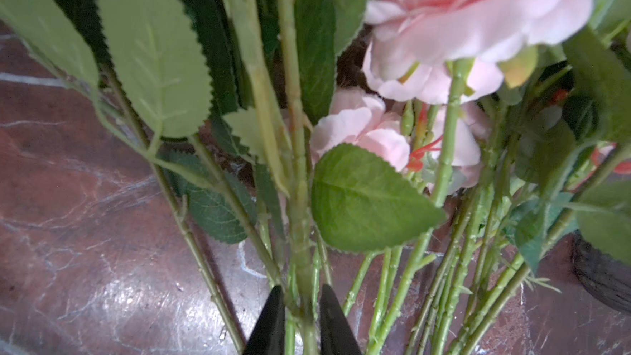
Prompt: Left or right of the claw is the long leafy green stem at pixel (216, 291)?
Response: left

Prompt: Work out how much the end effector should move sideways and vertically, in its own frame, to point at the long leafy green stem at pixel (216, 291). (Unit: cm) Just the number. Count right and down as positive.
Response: [-4.7, 3.4]

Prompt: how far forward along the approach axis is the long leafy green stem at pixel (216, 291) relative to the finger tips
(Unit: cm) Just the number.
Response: 3.0

